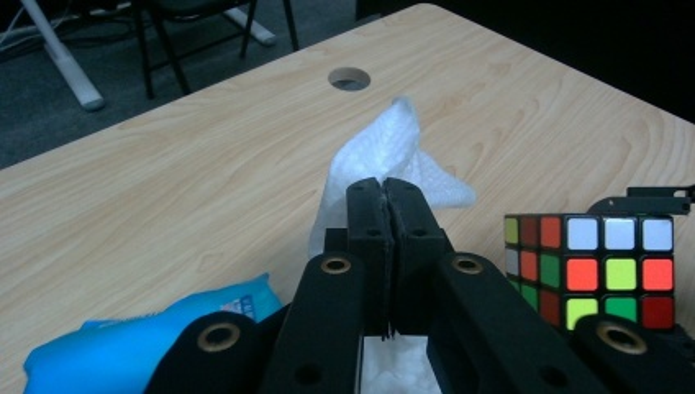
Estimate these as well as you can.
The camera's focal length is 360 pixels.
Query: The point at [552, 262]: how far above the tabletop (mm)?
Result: Its height is 90 millimetres.
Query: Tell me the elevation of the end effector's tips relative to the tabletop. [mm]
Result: The drop is 145 millimetres.
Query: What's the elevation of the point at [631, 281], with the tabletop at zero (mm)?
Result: It's 92 millimetres up.
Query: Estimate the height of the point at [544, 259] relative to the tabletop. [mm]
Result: It's 85 millimetres up.
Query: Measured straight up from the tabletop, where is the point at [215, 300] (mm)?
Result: It's 61 millimetres up.
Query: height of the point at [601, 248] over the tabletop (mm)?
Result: It's 101 millimetres up.
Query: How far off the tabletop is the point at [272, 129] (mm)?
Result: It's 0 millimetres up.
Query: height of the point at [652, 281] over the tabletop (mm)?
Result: It's 92 millimetres up.
